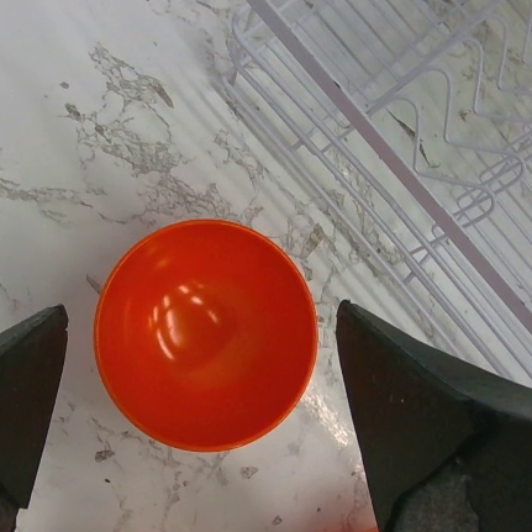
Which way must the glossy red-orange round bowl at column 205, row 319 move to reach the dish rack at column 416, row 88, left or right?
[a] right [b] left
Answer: [a]
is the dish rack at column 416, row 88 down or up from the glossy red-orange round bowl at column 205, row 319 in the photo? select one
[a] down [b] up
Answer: [b]
